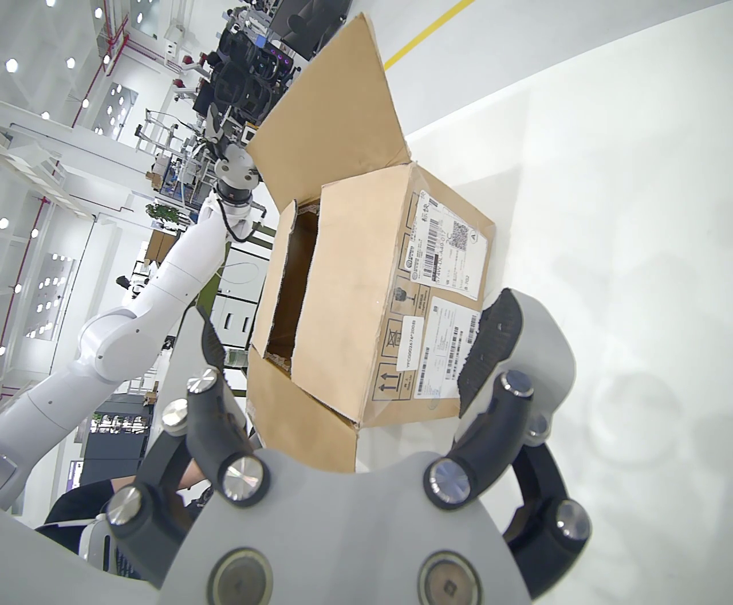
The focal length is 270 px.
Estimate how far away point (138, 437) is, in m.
3.687
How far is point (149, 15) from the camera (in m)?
4.953
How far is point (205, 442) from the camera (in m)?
0.065
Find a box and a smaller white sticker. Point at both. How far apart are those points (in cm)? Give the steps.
Box: pixel (370, 309), depth ≈ 23.7 cm
Smaller white sticker: pixel (410, 341), depth ≈ 24.6 cm
Offset across the image ≈ 4.8 cm
Depth offset = 24.6 - 23.7 = 0.9 cm
Straight-line distance = √(offset across the image² + depth offset²) = √(4.8² + 0.9²) = 4.9 cm
